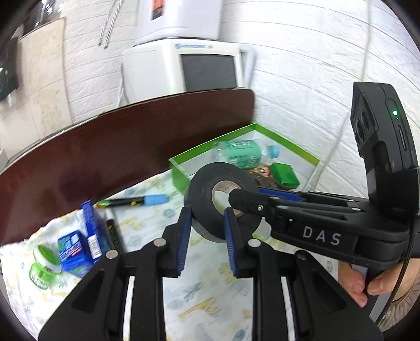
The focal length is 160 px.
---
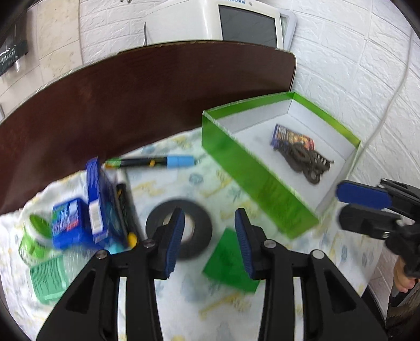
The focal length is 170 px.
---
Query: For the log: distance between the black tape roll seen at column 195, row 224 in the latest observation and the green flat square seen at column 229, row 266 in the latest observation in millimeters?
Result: Just about 62 mm.
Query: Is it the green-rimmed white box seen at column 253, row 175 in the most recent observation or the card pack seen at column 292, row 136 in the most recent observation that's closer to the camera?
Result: Going with the green-rimmed white box.
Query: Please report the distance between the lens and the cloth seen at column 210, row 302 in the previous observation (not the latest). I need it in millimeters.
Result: It's roughly 167 mm from the lens.
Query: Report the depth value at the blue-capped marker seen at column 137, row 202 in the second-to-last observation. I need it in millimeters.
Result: Approximately 262 mm.
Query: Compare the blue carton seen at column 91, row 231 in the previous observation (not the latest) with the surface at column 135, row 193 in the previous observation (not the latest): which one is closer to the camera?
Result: Looks like the blue carton seen at column 91, row 231 in the previous observation (not the latest).
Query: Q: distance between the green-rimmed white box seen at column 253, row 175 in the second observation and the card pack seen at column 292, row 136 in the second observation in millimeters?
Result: It's about 165 mm.
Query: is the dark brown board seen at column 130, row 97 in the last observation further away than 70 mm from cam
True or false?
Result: True
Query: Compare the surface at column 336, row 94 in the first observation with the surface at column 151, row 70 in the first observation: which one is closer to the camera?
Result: The surface at column 336, row 94 in the first observation is in front.
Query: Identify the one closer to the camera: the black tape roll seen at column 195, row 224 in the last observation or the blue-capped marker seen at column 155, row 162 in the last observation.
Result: the black tape roll
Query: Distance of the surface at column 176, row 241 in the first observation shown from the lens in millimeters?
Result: Around 80 mm.
